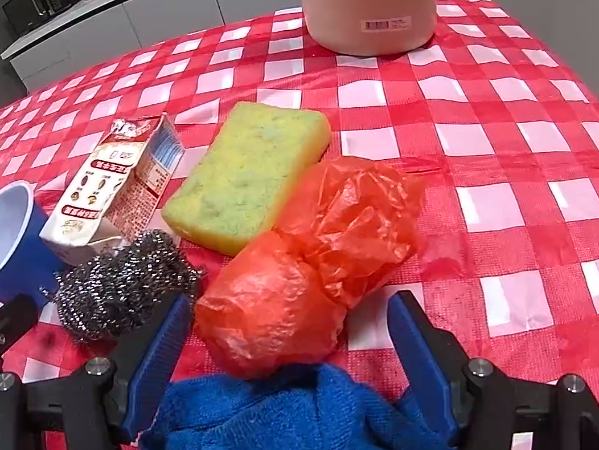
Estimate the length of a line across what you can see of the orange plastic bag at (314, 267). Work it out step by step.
Actual size ≈ 4.1 cm
Endpoints: (269, 229), (358, 303)
Size in the image = √((358 − 269)² + (303 − 229)²) = 116 px
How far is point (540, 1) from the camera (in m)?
1.143
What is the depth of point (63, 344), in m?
0.160
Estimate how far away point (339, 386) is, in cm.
10.5
